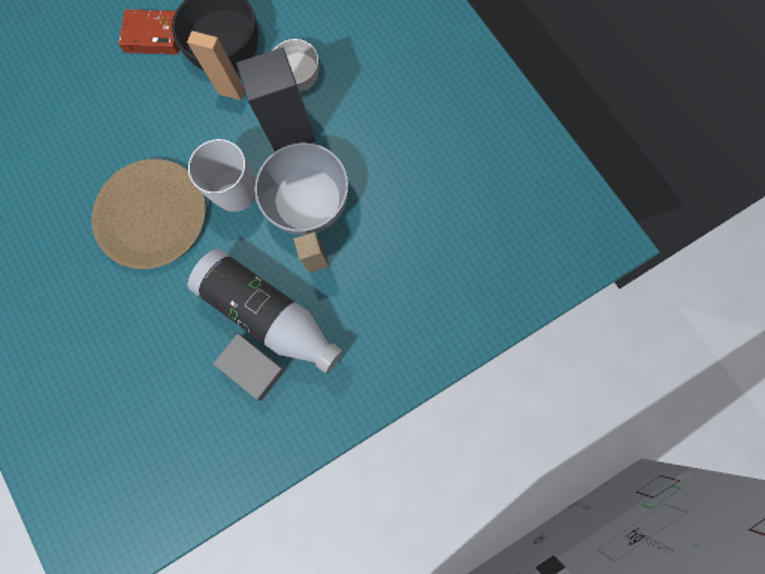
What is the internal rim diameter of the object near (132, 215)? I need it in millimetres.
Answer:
127 millimeters
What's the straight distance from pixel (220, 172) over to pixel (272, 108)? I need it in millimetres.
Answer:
126 millimeters
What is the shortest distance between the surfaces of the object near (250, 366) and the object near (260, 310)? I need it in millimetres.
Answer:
8 millimeters
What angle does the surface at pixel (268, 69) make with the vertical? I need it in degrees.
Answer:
90°
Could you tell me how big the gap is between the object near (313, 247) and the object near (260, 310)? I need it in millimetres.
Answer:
37 millimeters
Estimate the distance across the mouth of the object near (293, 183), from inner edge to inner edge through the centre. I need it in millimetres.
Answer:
99 millimeters
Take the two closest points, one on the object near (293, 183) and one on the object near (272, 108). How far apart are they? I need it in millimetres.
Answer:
16 millimeters
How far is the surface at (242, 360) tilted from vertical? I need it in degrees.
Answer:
90°
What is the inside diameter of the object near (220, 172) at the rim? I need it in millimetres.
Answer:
59 millimeters
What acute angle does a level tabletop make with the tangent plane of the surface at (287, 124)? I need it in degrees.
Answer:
90°
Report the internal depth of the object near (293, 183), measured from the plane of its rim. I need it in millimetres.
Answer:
40 millimeters
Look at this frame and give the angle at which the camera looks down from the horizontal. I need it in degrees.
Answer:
77°
